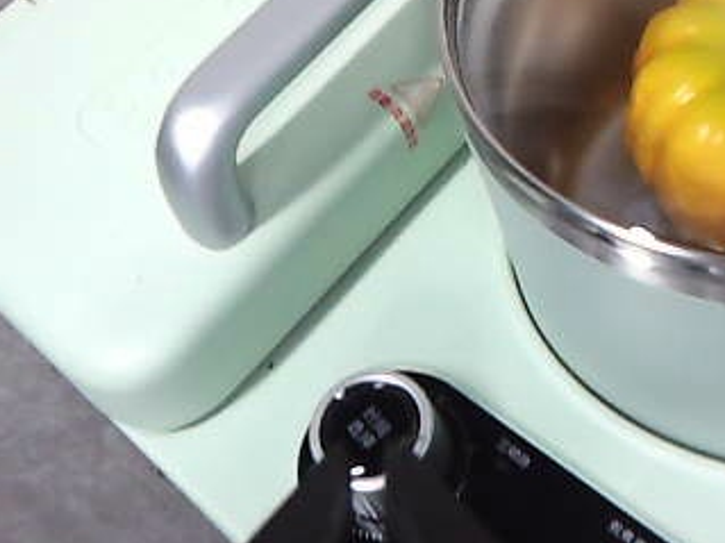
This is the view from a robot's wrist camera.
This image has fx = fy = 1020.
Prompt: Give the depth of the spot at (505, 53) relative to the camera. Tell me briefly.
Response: Maybe 10.1in.

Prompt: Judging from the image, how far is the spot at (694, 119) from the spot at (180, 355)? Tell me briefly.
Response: 5.8in

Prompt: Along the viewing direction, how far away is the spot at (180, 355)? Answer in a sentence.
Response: The depth is 11.0in.

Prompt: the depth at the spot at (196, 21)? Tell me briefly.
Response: Around 13.5in.

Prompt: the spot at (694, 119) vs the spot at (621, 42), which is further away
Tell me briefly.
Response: The spot at (621, 42).

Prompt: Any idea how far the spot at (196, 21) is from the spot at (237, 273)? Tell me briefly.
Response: Best guess: 4.2in.

